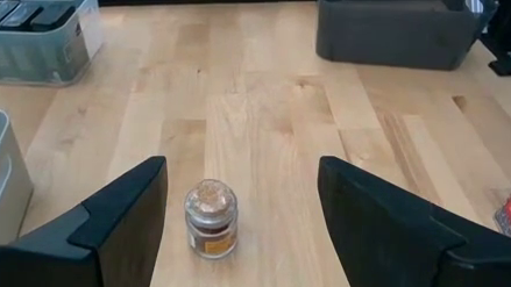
[request] How far away does the tan-topped jar sit from the point where this was shot? (Unit: centimeters) Number only.
[reply] 26.6
[request] How wide is the tan-topped jar where the fingers would close on it? (Unit: centimeters) Number only.
[reply] 3.7
